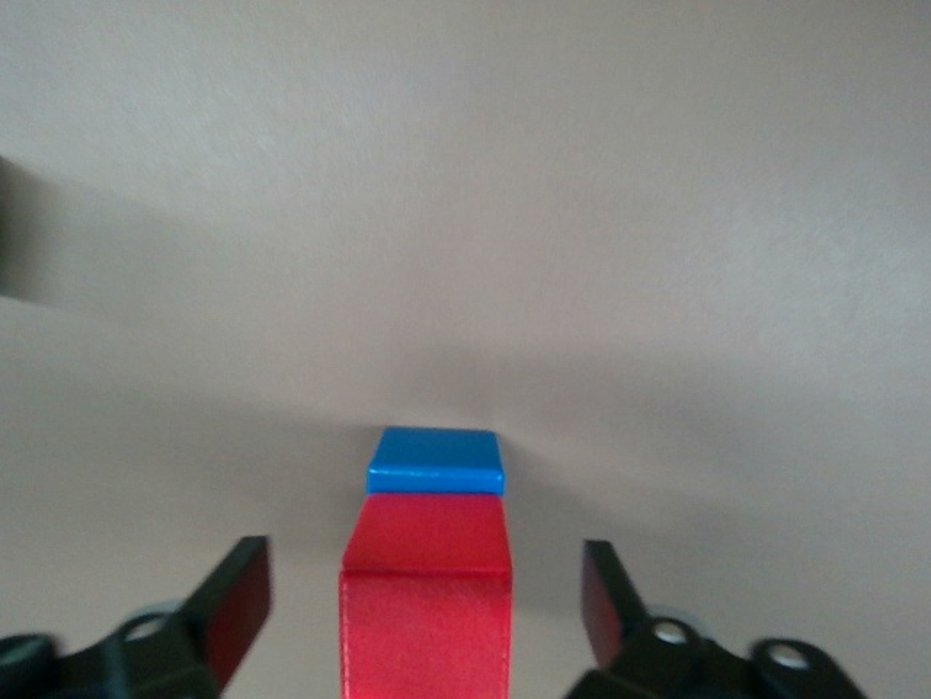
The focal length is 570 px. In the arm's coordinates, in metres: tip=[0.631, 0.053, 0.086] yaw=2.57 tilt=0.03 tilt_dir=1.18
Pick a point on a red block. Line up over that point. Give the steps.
Red block: at (425, 597)
Going straight down, the gripper lands at: (432, 557)
Offset right in the image: about -0.001 m
Offset up in the image: about -0.003 m
Image right, in the arm's axes = (cos(yaw), sin(yaw)) = (cos(2.57), sin(2.57)) = (-0.841, 0.541)
Image up, in the arm's axes = (-sin(yaw), cos(yaw)) = (-0.541, -0.841)
Move = offset right * image right + offset up * image up = -0.001 * (-0.841, 0.541) + (-0.003) * (-0.541, -0.841) = (0.002, 0.002) m
Goal = tip + move = (0.631, 0.053) + (0.002, 0.002) = (0.633, 0.055) m
Length of the move = sqrt(0.002^2 + 0.002^2) = 0.003 m
Already lined up (within 0.02 m)? 0.003 < 0.02, so yes
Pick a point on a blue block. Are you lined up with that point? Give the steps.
Blue block: at (434, 459)
Going straight down, the gripper lands at: (432, 557)
Offset right in the image: about -0.001 m
Offset up in the image: about 0.013 m
Image right, in the arm's axes = (cos(yaw), sin(yaw)) = (cos(2.57), sin(2.57)) = (-0.841, 0.541)
Image up, in the arm's axes = (-sin(yaw), cos(yaw)) = (-0.541, -0.841)
Move = offset right * image right + offset up * image up = -0.001 * (-0.841, 0.541) + 0.013 * (-0.541, -0.841) = (-0.006, -0.011) m
Goal = tip + move = (0.631, 0.053) + (-0.006, -0.011) = (0.625, 0.042) m
Length of the move = sqrt((-0.006)^2 + (-0.011)^2) = 0.013 m
Lined up (within 0.02 m)? 0.013 < 0.02, so yes
